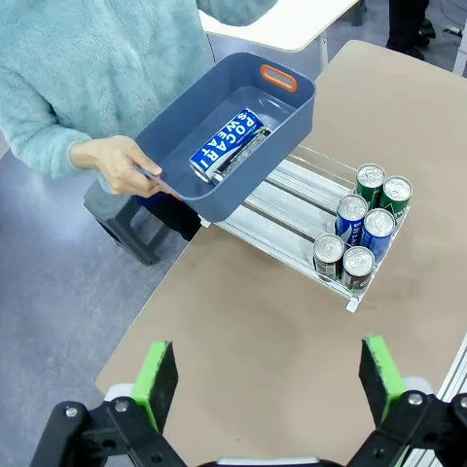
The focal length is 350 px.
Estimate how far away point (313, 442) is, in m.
0.55
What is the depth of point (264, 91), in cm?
64.0
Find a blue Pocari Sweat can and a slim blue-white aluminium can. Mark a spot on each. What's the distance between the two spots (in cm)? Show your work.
Blue Pocari Sweat can: at (240, 130), depth ≈ 56.7 cm
Slim blue-white aluminium can: at (378, 229), depth ≈ 55.0 cm
Offset across the image ≈ 28.0 cm
Depth offset = 56.7 - 55.0 = 1.7 cm
Total distance = sqrt(offset across the image^2 + depth offset^2) = sqrt(28.0^2 + 1.7^2) = 28.1 cm
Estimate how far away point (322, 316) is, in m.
0.65
